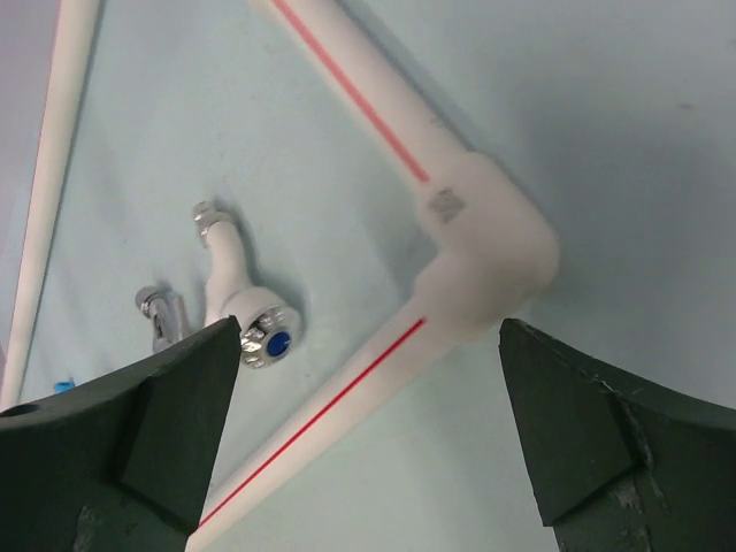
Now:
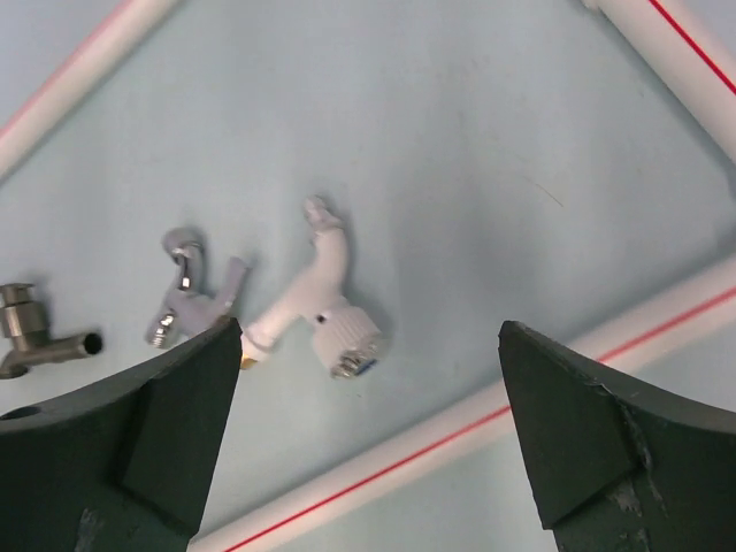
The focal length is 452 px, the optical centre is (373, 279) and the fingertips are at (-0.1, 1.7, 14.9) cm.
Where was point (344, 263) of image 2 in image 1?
[237, 250]
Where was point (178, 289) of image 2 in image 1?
[157, 338]
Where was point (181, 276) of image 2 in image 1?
[155, 328]
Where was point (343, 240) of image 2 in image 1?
[232, 232]
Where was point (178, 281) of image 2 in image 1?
[155, 332]
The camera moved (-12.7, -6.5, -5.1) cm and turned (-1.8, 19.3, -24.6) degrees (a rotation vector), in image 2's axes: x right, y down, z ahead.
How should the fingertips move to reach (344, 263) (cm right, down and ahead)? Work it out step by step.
In image 1: (237, 250)
Lens distortion: small
Without the rotation = (237, 250) rotated by (1.8, -19.3, 24.6) degrees = (83, 130)
Disparity in x = 83 - 344 = -261 px
Pixels from centre = 83 - 373 = -290 px
Depth = (focal length * move right - pixels from centre * move ahead) / disparity = (452 * (-12.7) - (-290) * (-5.1)) / (-261) = (-5740.4 - 1479) / (-261) = -7219.4 / (-261) = 27.7 cm
Right of the camera = (x - centre x) * depth / focal length = (344 - 373) * 27.7 / 452 = -1.8 cm
Down from the camera = (y - centre y) * depth / focal length = (263 - 279) * 27.7 / 452 = -1.0 cm
Offset = (right, down, depth) - fingertips = (-1.8, -1.0, 27.7) - (-0.1, 1.7, 14.9) = (-1.7, -2.7, 12.8) cm
Between the fingers? no
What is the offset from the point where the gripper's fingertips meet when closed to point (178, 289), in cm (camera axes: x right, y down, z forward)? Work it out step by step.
In image 1: (157, 338)
Lens distortion: small
Without the rotation = (157, 338) rotated by (1.8, -19.3, 24.6) degrees = (-75, 178)
Disparity in x = -75 - 178 = -253 px
Pixels from centre = -75 - 373 = -448 px
Depth = (focal length * move right - pixels from centre * move ahead) / disparity = (452 * (-12.7) - (-448) * (-5.1)) / (-253) = (-5740.4 - 2284.8) / (-253) = -8025.2 / (-253) = 31.7 cm
Right of the camera = (x - centre x) * depth / focal length = (178 - 373) * 31.7 / 452 = -13.7 cm
Down from the camera = (y - centre y) * depth / focal length = (289 - 279) * 31.7 / 452 = 0.7 cm
Offset = (right, down, depth) - fingertips = (-13.7, 0.7, 31.7) - (-0.1, 1.7, 14.9) = (-13.6, -1.0, 16.8) cm
Between the fingers? no
